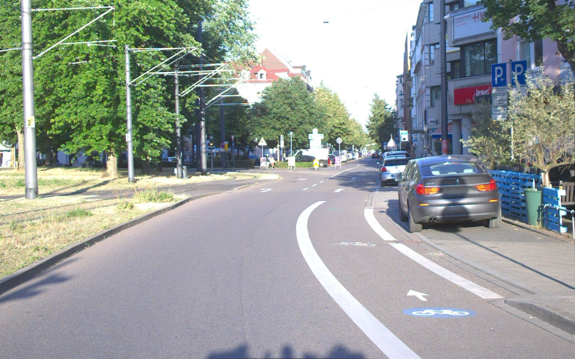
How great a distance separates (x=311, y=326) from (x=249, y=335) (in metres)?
0.80

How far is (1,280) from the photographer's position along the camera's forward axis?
38.0ft

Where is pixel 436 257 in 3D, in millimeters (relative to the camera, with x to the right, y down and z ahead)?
(2386, 1279, 16197)

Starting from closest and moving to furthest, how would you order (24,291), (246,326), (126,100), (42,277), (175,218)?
(246,326), (24,291), (42,277), (175,218), (126,100)

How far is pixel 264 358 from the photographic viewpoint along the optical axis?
25.7 feet

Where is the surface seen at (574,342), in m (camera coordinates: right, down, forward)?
(2.49, 1.42, 8.82)

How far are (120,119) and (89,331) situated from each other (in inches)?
1877

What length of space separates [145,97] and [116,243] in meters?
38.9

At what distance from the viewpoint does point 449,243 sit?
59.9ft

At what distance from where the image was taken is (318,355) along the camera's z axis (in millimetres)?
8051

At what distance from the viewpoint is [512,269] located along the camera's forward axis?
1411cm

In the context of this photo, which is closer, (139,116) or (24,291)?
(24,291)

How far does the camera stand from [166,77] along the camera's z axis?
186 ft

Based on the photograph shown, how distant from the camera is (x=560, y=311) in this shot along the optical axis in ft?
31.9

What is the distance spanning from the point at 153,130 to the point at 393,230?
36.5m

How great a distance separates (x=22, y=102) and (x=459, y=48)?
96.3 ft

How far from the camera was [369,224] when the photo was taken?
23248mm

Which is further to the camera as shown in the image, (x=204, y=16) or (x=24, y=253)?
(x=204, y=16)

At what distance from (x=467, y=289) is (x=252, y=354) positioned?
4.74m

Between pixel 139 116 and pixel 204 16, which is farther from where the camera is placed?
pixel 204 16

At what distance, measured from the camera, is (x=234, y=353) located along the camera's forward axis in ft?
26.5

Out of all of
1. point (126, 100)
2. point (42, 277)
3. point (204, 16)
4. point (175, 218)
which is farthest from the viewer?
point (204, 16)

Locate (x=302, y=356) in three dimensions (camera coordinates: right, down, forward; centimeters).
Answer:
(13, 140, 798)
